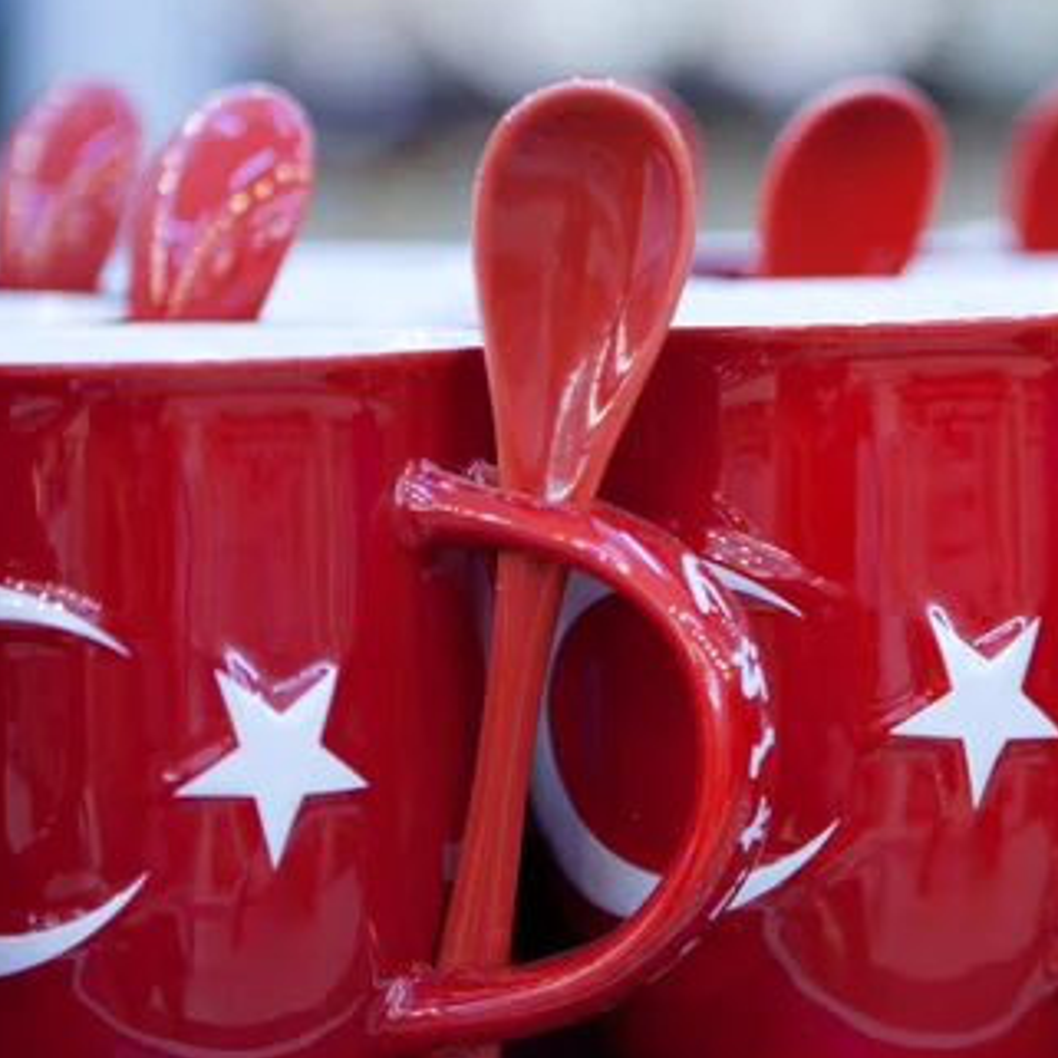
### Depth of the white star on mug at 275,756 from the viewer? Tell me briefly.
47.3 centimetres, roughly.

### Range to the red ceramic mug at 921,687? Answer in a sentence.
The camera is 49.5 centimetres from the red ceramic mug at 921,687.

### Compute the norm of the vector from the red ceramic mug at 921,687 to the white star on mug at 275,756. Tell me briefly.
Just about 7.9 centimetres.

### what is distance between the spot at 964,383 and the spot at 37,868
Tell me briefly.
Roughly 12.5 centimetres in a straight line.

